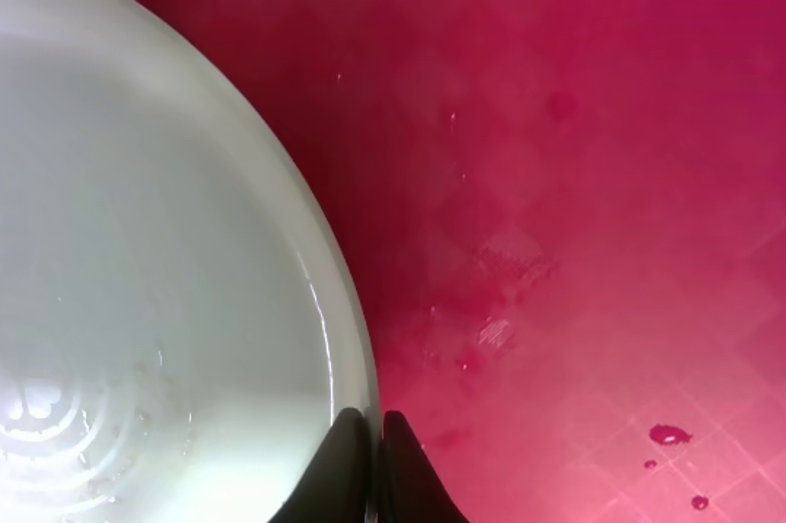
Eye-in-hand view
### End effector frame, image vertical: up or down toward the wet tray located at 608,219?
Shift up, then it points at the wet tray located at 608,219.

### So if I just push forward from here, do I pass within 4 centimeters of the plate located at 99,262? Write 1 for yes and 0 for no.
0

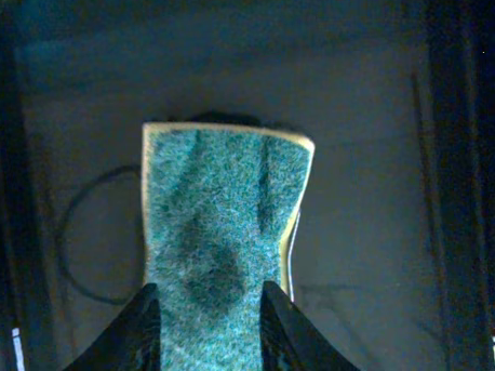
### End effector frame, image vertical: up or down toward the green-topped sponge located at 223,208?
Shift up, then it points at the green-topped sponge located at 223,208.

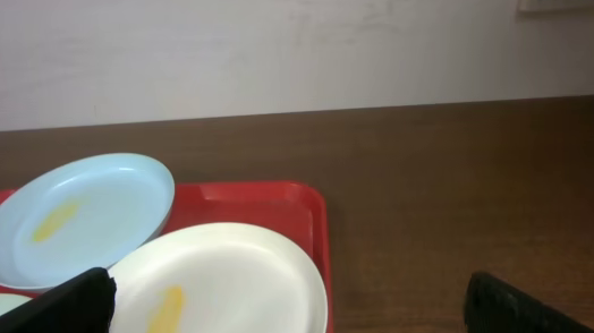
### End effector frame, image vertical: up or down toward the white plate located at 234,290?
Shift down, then it points at the white plate located at 234,290.

